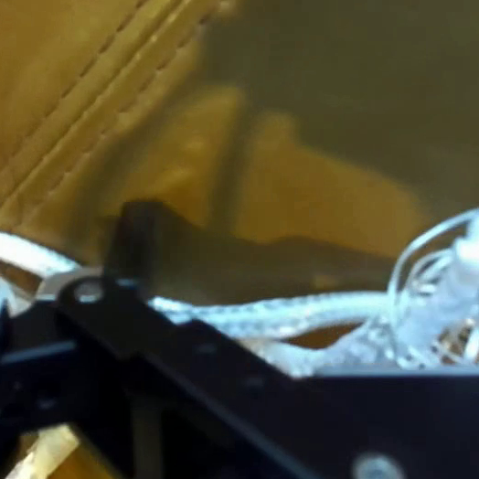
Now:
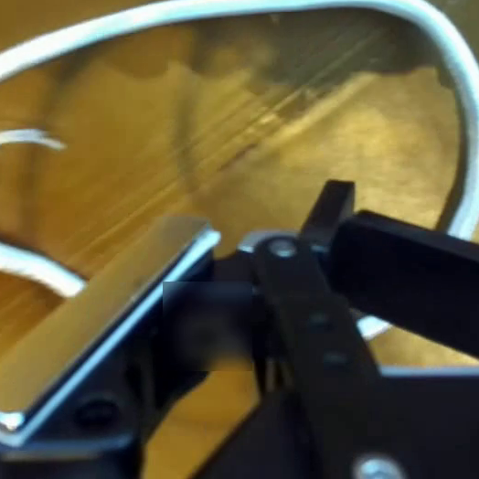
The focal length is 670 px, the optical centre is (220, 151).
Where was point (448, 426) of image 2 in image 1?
on the gripper
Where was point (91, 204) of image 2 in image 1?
out of view
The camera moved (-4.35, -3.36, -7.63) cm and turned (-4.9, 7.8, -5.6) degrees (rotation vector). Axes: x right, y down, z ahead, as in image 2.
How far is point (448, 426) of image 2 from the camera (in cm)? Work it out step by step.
Same point in image 1: it moves with the camera, so can't triangulate
Depth by eye ≈ 8.4 cm
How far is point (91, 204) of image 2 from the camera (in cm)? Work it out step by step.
Same point in image 1: out of view, so can't triangulate
Depth by eye ≈ 22.4 cm
